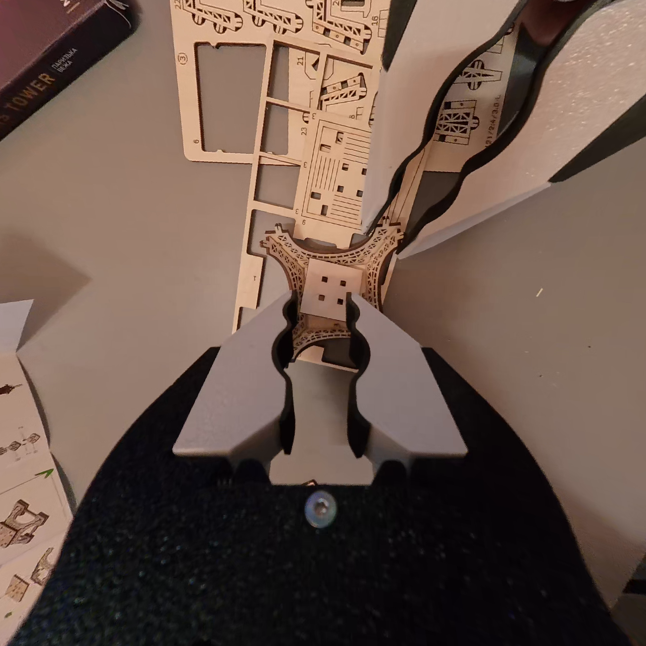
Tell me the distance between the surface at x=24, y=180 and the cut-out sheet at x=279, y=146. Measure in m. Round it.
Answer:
approx 0.15 metres
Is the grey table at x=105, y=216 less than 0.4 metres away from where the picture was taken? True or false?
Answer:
True
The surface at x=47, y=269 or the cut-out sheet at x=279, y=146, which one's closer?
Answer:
The cut-out sheet at x=279, y=146 is nearer.
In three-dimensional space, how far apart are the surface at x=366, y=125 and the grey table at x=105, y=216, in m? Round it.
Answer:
Somewhere around 0.16 metres.
